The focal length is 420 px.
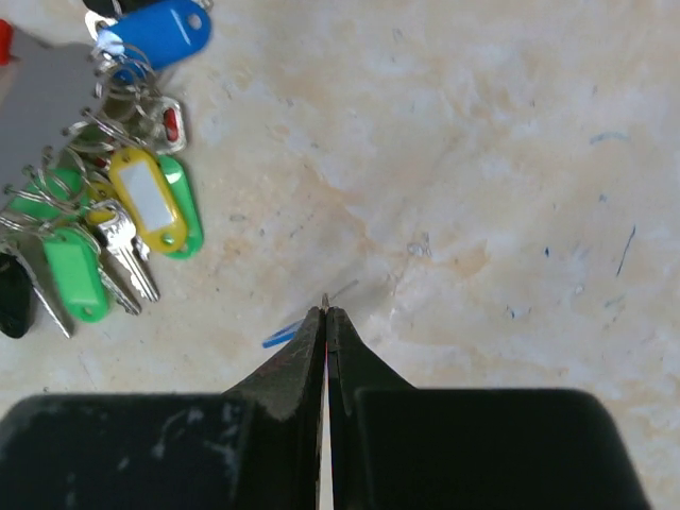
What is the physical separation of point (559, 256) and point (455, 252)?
0.051 m

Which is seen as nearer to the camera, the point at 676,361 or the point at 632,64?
the point at 632,64

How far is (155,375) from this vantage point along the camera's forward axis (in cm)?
21.2

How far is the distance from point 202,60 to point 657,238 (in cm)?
23.0

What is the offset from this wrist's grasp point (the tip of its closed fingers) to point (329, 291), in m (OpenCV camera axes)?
(-0.001, -0.004, 0.055)

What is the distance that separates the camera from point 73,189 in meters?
0.174

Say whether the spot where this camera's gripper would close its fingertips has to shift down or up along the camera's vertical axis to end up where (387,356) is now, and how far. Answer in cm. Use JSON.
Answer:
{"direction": "down", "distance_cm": 2.9}

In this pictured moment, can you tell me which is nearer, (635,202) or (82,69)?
(82,69)

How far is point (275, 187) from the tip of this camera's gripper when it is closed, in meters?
0.074

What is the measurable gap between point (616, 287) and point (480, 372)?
0.079 m

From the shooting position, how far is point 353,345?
0.103m

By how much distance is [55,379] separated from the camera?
212 millimetres

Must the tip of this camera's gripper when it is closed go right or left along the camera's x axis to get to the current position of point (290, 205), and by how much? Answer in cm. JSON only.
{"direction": "left", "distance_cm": 1.9}

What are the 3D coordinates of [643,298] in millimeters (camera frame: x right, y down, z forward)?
(152, 20, 206)

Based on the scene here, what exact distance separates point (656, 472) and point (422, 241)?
18.6 centimetres

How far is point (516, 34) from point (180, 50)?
0.482 feet

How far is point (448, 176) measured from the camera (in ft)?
0.635

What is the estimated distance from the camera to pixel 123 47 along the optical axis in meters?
0.171

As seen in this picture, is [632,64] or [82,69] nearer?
[82,69]

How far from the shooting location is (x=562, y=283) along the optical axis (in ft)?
0.671

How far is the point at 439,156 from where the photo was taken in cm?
19.2

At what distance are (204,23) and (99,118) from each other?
60 mm

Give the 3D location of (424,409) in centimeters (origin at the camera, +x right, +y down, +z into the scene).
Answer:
(0.7, 1.2, 3.3)

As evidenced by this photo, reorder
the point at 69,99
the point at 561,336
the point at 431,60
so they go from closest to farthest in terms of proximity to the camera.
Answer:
the point at 69,99
the point at 431,60
the point at 561,336

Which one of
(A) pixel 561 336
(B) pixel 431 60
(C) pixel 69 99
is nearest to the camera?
(C) pixel 69 99

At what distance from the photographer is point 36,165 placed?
153 mm

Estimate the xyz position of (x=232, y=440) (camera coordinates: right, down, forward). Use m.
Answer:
(-0.008, 0.014, 0.031)
